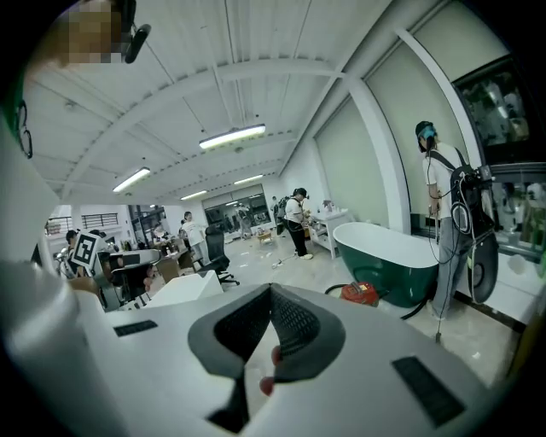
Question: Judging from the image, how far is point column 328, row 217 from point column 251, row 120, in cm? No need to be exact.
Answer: About 225 cm.

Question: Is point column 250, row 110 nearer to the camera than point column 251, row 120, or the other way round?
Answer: Point column 250, row 110.

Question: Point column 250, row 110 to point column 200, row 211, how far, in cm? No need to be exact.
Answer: About 420 cm.

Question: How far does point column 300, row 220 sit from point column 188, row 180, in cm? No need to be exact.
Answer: About 404 cm.

